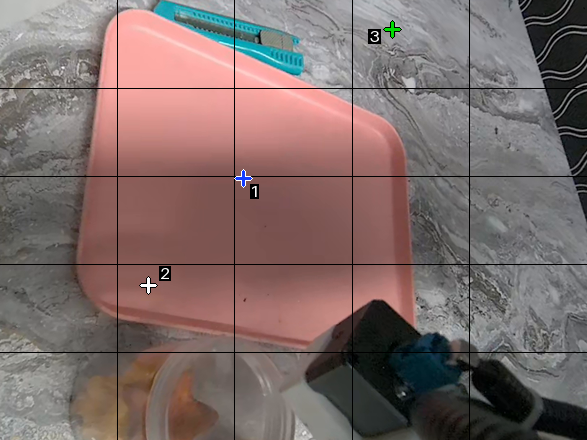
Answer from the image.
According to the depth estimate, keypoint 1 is 39cm from the camera.
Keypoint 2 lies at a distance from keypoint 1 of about 12cm.
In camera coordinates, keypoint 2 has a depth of 31cm.
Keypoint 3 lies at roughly 59cm from the camera.
